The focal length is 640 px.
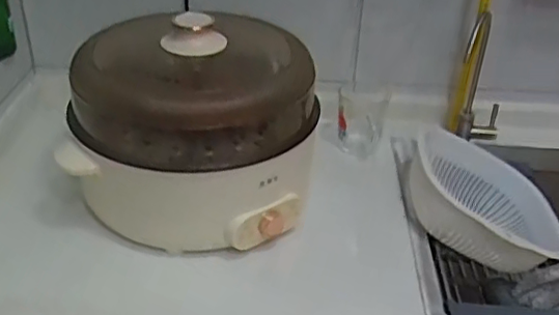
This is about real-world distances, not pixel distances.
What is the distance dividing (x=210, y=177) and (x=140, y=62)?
0.647 feet

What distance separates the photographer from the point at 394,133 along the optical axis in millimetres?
1290

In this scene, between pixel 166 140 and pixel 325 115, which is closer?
pixel 166 140

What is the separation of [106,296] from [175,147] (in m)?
0.215

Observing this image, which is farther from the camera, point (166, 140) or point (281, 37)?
point (281, 37)

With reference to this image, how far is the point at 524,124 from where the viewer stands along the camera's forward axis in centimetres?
118.9

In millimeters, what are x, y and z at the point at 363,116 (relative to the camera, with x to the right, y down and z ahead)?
(163, -80, 1238)

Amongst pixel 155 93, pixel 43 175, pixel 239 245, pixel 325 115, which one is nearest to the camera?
pixel 155 93

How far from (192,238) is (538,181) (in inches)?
24.61

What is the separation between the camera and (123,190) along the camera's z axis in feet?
2.735

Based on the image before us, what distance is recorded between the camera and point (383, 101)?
1.232m

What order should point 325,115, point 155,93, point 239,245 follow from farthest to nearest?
point 325,115
point 239,245
point 155,93

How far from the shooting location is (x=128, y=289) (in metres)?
0.839

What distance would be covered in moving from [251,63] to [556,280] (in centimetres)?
56.0

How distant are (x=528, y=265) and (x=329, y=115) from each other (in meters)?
0.455

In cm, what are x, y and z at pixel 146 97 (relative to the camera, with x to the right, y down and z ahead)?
(-16.8, -7.6, 80.3)

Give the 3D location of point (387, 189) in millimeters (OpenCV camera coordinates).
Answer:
(186, 55, 1099)

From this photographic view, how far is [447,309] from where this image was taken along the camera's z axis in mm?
814

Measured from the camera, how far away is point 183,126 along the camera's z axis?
82.7 centimetres

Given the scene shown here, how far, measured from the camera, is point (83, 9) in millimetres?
1268

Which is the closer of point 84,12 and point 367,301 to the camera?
point 367,301

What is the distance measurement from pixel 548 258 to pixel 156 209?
1.753 feet

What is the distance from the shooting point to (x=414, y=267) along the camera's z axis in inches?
33.68
